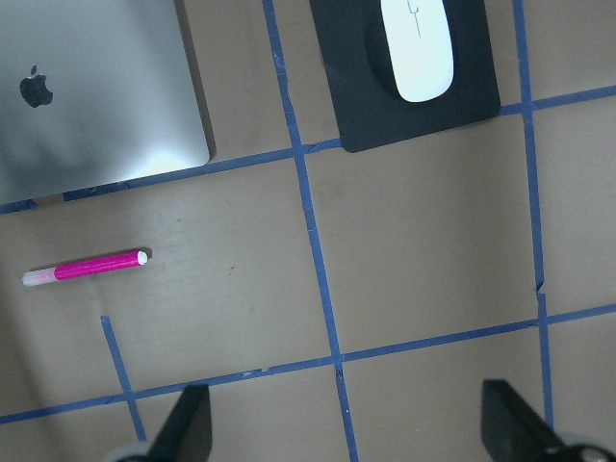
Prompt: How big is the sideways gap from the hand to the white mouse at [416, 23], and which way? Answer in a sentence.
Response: The arm's lateral step to align the jaws with the white mouse at [416, 23] is 3.4in right.

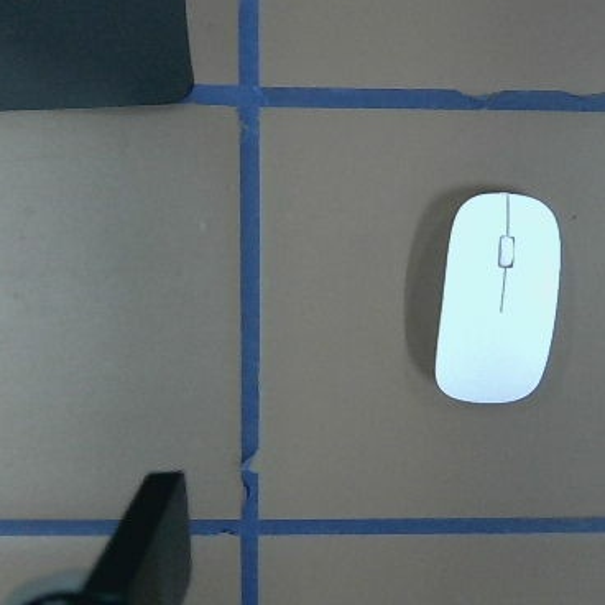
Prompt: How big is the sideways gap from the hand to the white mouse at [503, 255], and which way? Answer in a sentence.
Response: The arm's lateral step to align the jaws with the white mouse at [503, 255] is 2.3in right.

